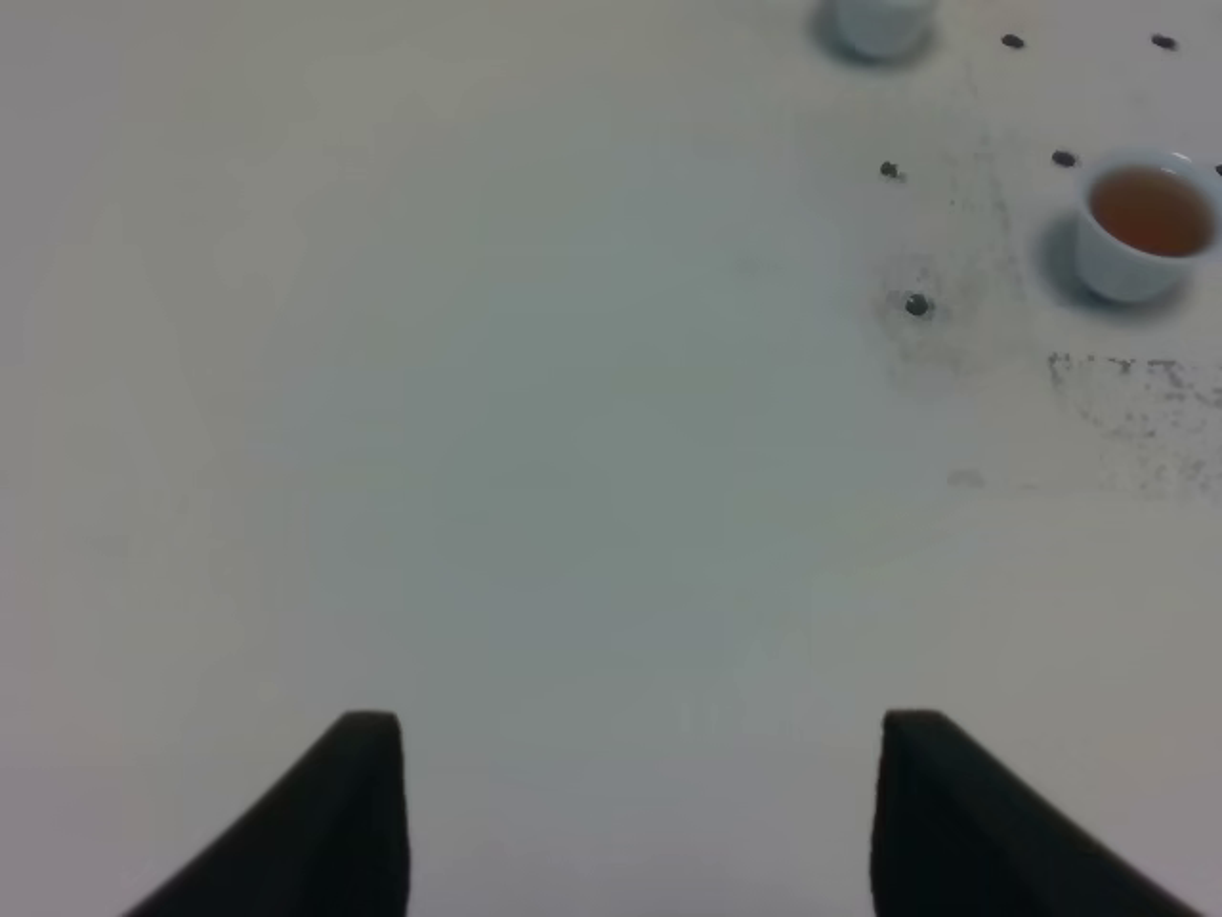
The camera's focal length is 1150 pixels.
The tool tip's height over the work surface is 22 cm.
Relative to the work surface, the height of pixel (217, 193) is 0 cm.
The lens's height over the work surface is 34 cm.
